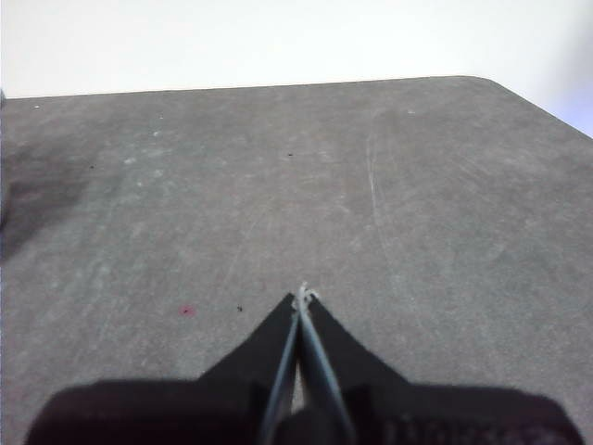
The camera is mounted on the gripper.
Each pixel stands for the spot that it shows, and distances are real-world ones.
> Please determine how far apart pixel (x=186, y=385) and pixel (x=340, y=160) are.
Roughly 43.4 centimeters
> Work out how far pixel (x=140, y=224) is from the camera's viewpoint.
Roughly 37.5 centimeters
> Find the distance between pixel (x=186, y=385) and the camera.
Roughly 5.7 centimeters
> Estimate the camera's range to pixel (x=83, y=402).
Roughly 5.3 centimeters
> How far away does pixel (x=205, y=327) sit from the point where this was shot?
Roughly 27.5 centimeters
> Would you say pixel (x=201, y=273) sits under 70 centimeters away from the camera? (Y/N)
Y
